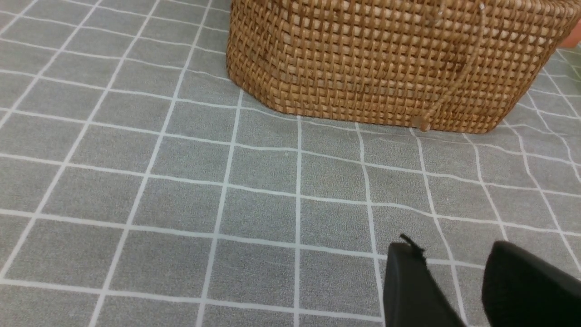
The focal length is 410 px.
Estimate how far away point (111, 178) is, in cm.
25.6
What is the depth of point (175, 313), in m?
0.206
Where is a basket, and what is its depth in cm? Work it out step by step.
Location: (426, 65)
Endpoints: (227, 66), (542, 66)
Span in pixels = 542 - 227 = 315 px
True span ≈ 24.9 cm
Depth = focal length × true span / span in pixels = 410 × 24.9 / 315 = 32.4 cm
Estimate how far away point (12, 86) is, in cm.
29.6
